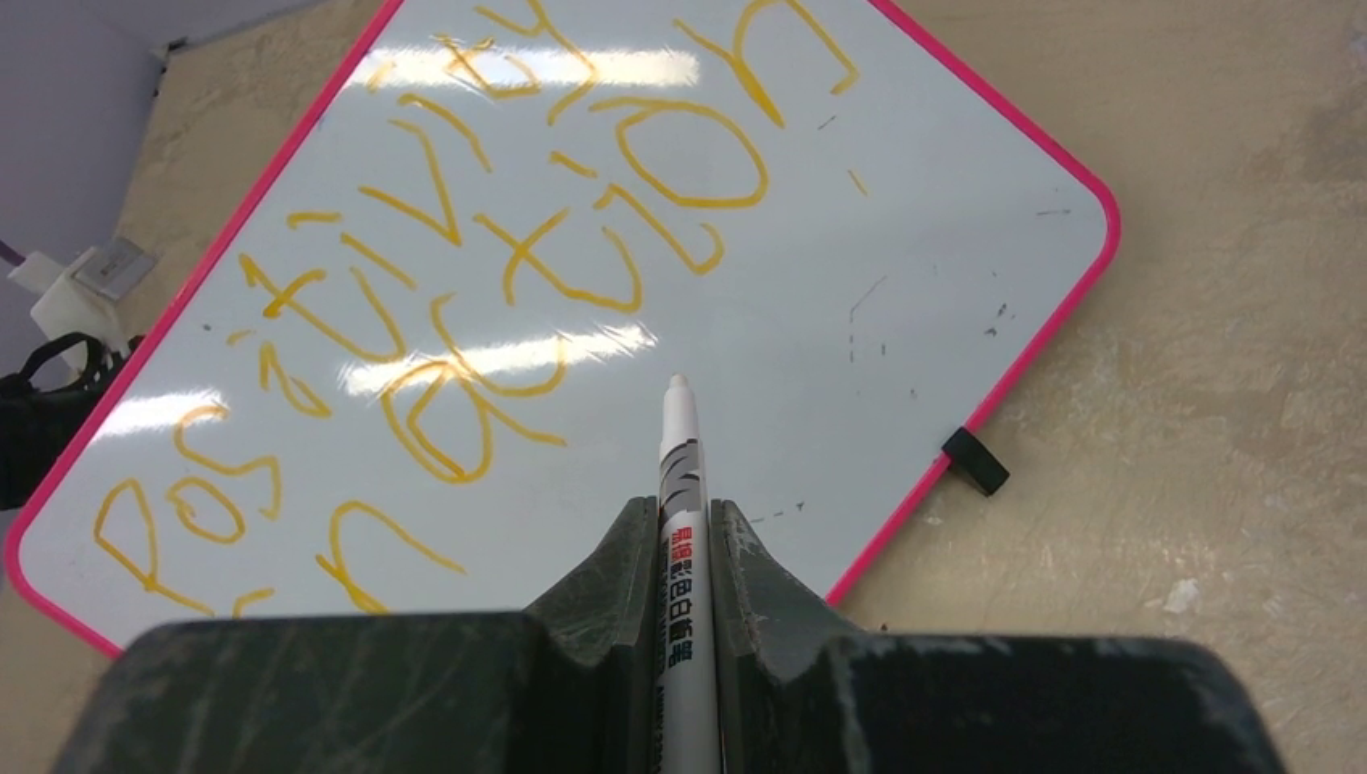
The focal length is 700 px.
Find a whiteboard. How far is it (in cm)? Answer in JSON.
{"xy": [600, 194], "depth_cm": 28.5}
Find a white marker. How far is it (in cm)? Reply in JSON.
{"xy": [685, 660], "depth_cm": 10.1}
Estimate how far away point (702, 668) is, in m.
0.10
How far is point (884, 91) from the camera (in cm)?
28.4
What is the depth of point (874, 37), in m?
0.28
